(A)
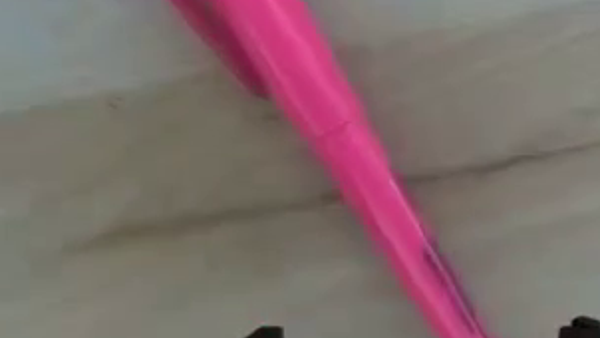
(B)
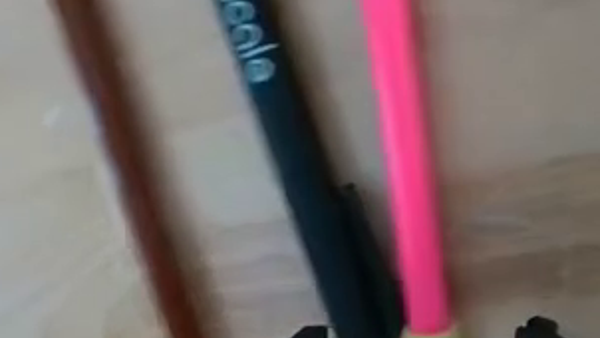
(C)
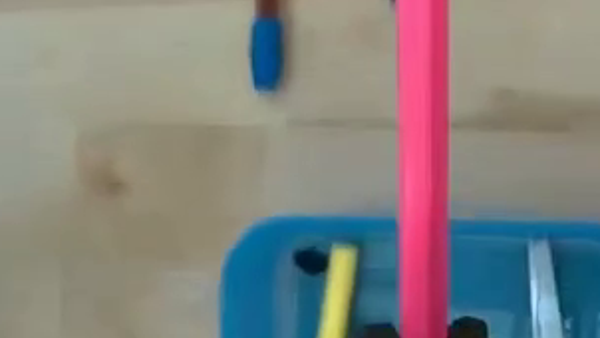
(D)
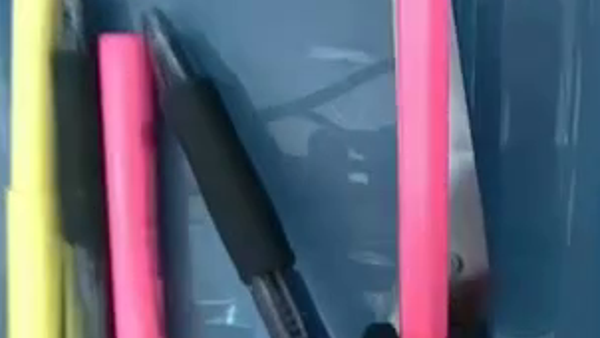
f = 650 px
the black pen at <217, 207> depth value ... 12 centimeters
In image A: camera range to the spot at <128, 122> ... 11 centimeters
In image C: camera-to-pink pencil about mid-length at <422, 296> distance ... 9 centimeters
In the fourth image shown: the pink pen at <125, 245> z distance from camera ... 13 centimeters
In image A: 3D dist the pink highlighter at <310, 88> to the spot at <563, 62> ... 4 centimeters
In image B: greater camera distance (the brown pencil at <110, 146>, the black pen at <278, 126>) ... The brown pencil
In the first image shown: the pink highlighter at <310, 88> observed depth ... 10 centimeters
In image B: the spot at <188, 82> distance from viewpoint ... 13 centimeters
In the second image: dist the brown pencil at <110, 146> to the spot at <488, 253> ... 9 centimeters
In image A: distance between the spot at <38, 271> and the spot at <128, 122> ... 3 centimeters
